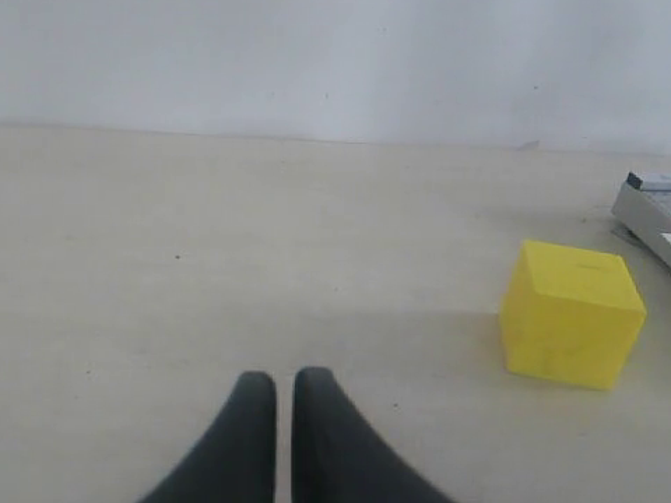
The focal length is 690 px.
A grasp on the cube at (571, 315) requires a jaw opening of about 8.5 cm.
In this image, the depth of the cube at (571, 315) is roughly 38.9 cm.
